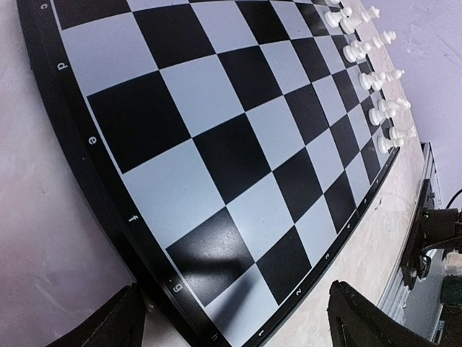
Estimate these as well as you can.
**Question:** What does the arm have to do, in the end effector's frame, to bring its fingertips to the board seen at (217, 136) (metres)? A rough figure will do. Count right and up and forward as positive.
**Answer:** -0.01, 0.05, 0.04

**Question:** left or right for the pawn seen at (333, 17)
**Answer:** right

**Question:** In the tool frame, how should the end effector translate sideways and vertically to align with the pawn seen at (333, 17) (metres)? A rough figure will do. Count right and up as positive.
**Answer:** 0.10, 0.13

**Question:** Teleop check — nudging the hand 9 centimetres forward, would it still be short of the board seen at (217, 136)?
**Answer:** no

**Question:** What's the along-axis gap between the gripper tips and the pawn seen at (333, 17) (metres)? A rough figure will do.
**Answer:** 0.18

